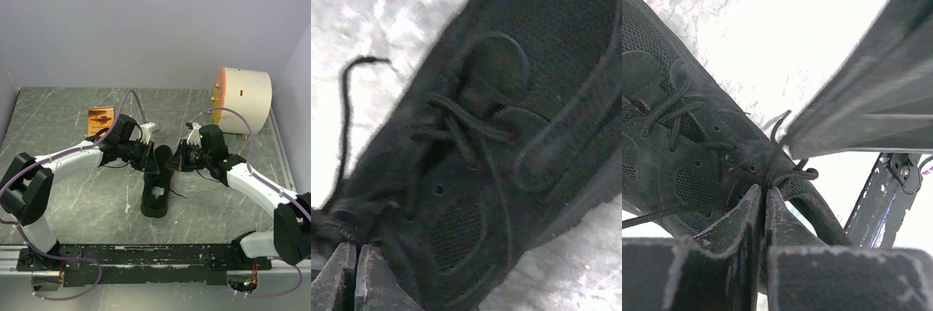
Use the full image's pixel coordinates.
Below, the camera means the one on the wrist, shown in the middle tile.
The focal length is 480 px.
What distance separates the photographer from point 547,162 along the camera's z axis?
0.583 ft

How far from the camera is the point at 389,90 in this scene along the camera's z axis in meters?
0.287

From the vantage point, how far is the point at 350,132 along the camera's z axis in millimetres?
300

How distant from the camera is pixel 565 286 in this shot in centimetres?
23.6

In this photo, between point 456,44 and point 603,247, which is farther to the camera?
point 603,247

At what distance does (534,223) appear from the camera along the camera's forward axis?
188 millimetres

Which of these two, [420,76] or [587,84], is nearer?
[587,84]

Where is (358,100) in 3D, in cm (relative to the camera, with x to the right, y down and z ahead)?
(-6.9, -3.5, 29.9)

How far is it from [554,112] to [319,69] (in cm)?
19.5

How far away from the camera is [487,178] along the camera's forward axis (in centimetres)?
17.7

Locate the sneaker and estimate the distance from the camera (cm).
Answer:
[545,122], 17.5 cm

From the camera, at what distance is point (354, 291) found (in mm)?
99

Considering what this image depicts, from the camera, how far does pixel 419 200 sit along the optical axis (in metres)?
0.176

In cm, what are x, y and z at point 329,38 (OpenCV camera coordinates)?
(-9.1, -7.8, 31.0)

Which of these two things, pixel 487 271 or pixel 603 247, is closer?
pixel 487 271

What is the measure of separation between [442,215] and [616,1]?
0.092m

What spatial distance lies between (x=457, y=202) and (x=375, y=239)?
0.033m

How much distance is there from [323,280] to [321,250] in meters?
0.059
